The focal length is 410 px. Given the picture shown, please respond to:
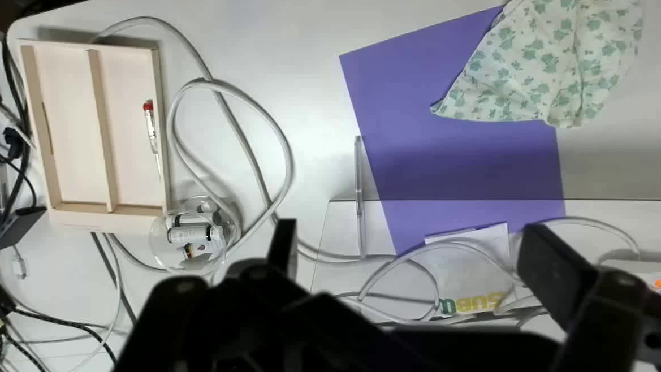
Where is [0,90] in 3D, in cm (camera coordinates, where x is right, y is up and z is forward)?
(-49.5, 14.3, 62.7)

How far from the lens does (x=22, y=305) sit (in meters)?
0.783

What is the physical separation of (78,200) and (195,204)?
0.197m

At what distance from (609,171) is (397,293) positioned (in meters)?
0.364

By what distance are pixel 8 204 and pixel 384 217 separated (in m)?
0.611

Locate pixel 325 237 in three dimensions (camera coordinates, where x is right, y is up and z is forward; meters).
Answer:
(-0.008, -0.083, 0.671)

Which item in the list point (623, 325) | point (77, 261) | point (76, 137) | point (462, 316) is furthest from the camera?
point (77, 261)

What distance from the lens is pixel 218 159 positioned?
638 millimetres

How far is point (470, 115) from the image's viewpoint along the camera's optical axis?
0.562m

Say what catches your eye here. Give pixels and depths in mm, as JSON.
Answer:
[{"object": "wooden tray", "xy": [99, 124], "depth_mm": 615}]

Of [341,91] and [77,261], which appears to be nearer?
[341,91]

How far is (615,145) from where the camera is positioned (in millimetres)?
573

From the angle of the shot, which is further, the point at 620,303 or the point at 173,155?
the point at 173,155

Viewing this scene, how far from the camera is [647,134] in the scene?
1.851 ft

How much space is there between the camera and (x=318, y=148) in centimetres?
61.6

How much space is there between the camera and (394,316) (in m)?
0.713

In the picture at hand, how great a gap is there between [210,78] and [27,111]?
0.971 ft

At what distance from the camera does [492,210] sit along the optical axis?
624 mm
